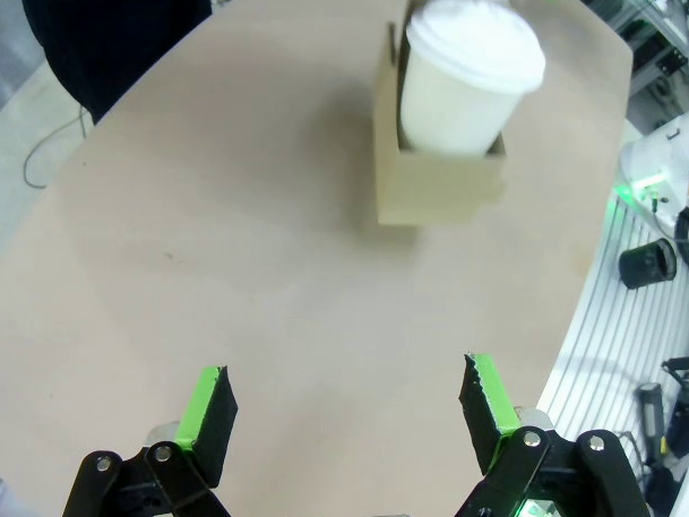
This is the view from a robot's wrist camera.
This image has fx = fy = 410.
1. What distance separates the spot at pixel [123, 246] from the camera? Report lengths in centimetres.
Around 37.3 cm.
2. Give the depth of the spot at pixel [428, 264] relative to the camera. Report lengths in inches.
Around 17.3 in.
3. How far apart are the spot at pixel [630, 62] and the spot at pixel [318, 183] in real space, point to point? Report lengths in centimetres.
Around 77.1 cm.
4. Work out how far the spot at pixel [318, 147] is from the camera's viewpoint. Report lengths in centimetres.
Around 44.2 cm.
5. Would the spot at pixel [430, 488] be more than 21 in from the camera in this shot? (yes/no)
No.
